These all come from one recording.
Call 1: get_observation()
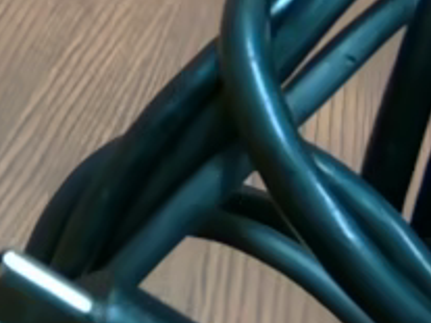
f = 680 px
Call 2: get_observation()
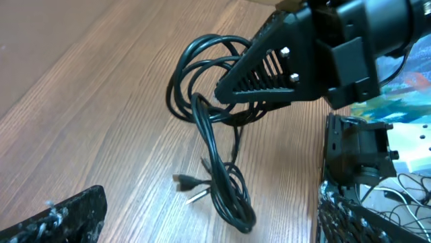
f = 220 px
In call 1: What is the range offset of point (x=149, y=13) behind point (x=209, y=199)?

Roughly 21.8 inches.

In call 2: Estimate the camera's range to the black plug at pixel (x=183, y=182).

Roughly 17.9 inches.

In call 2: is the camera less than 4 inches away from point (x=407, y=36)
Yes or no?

No.

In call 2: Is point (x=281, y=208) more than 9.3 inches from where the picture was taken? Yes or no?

Yes.

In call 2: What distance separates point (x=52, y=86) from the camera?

Roughly 22.3 inches.

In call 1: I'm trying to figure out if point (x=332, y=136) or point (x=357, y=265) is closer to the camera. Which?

Point (x=357, y=265).

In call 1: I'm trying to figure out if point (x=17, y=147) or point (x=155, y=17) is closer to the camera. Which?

Point (x=17, y=147).

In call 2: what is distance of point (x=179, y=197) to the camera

Roughly 17.3 inches.

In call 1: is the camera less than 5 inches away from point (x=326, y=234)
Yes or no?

Yes.

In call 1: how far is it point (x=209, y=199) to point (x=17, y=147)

Roughly 17.2 inches.

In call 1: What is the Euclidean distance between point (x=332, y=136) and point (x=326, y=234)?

Roughly 20.1 inches.

